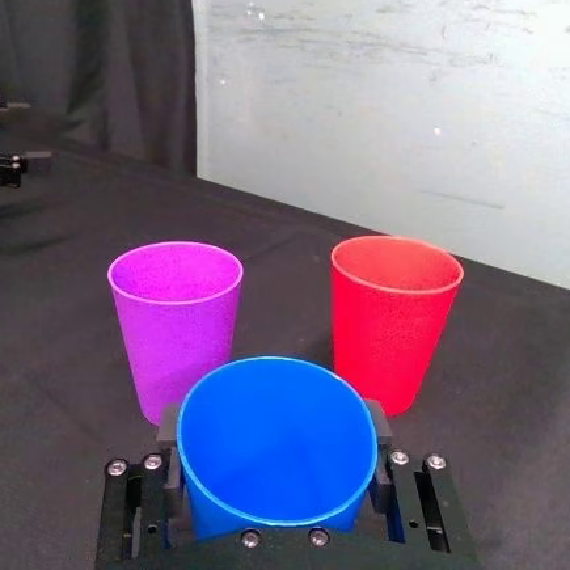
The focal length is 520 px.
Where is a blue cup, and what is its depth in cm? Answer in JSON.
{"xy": [273, 446], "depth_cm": 18.8}
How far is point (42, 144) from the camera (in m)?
0.775
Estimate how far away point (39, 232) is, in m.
0.483
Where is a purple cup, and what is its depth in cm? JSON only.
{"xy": [176, 323], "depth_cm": 22.2}
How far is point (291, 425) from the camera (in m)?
0.185
